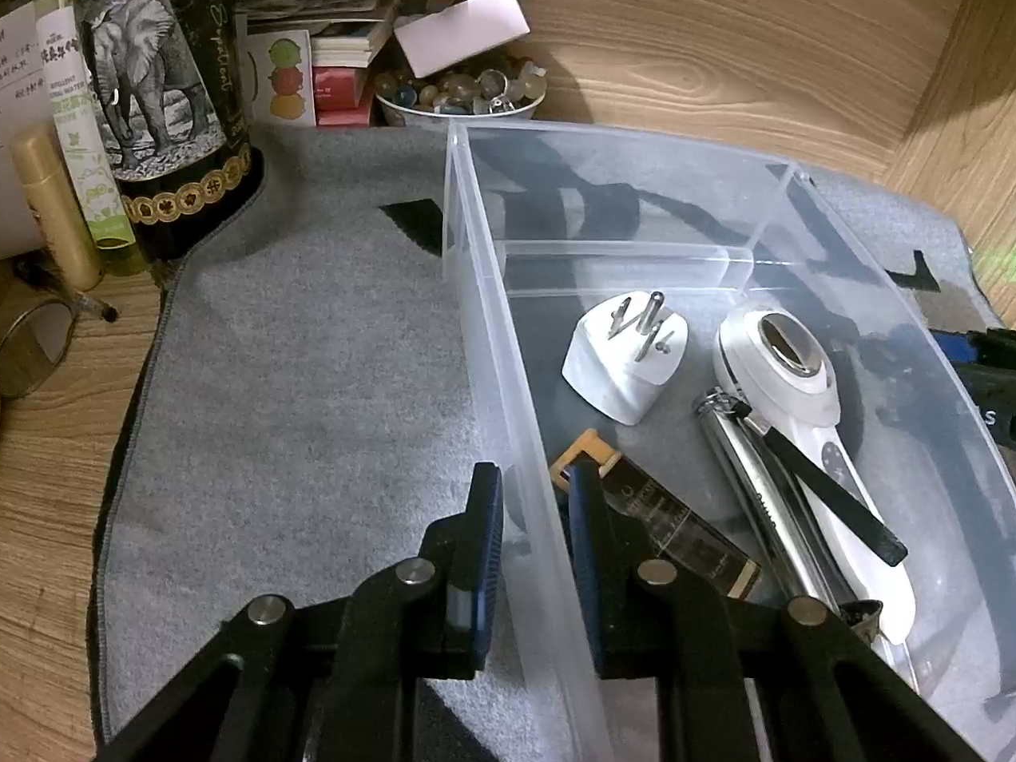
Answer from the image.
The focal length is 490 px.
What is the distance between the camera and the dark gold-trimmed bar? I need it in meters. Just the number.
0.141

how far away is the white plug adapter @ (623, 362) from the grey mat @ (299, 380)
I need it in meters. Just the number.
0.117

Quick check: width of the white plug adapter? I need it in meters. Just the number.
0.037

